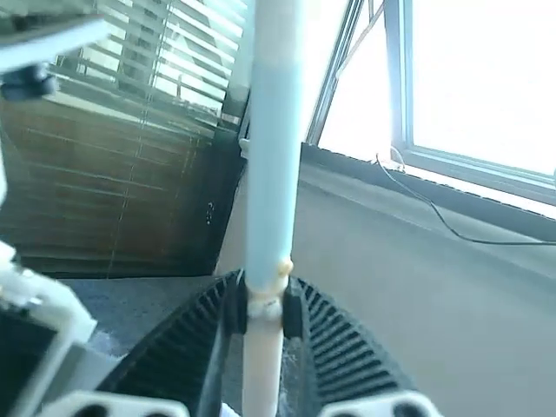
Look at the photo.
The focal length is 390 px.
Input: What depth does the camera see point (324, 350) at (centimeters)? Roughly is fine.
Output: 9
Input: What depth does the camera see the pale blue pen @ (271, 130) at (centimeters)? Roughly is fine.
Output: 10
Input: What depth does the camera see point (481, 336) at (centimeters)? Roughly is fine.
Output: 40
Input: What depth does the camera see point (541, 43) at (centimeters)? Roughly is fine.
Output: 67
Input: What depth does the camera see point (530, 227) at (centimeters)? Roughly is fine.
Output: 36
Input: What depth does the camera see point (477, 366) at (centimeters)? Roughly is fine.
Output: 40
